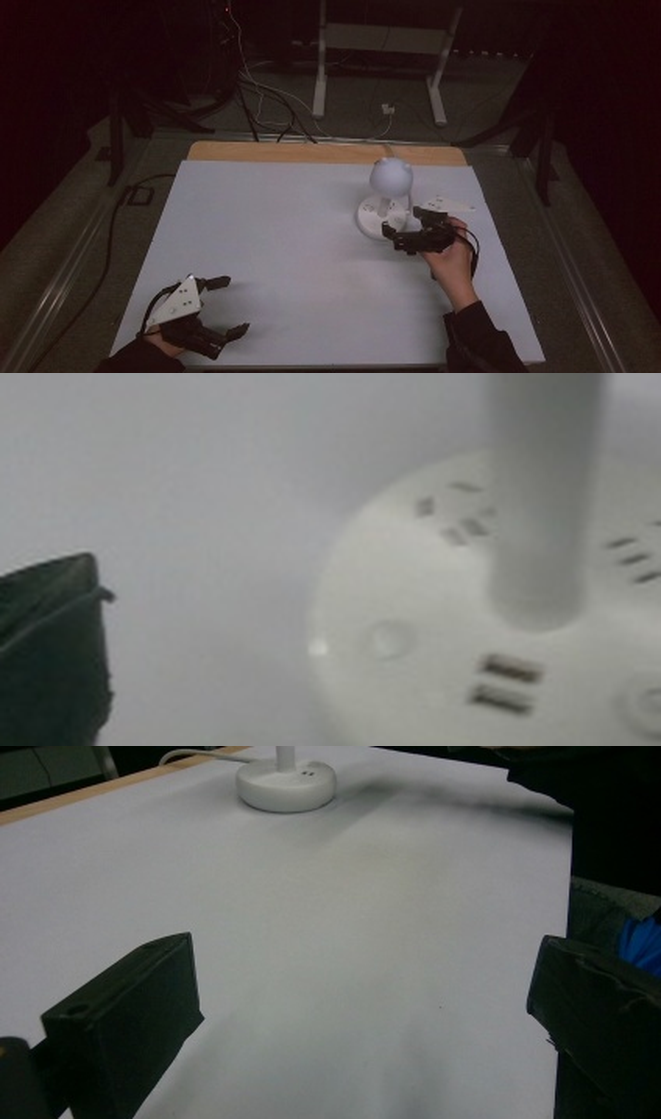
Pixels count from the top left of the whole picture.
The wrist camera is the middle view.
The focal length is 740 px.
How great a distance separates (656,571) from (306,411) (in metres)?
0.159

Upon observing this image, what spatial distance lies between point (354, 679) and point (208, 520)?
108mm

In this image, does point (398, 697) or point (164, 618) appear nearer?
point (398, 697)

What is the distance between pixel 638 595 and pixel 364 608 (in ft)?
0.223

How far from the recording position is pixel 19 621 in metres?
0.074

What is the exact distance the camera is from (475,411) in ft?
0.913

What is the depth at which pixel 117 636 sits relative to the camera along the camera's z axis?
0.236 meters

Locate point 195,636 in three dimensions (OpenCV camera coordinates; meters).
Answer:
(-0.041, 0.023, 0.230)

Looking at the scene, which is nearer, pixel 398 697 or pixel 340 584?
pixel 398 697

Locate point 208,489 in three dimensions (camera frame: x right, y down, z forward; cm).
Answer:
(-4.4, -2.6, 27.4)

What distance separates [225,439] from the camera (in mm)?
293

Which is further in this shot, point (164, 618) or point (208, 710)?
point (164, 618)

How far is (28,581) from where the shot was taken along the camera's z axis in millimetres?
81

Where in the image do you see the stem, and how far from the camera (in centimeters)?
(547, 429), 13.3 centimeters

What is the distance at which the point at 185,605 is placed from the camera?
23.9 centimetres

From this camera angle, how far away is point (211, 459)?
0.286 metres

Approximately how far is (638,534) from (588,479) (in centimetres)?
5.4

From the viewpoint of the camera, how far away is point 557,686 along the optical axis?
0.539 feet
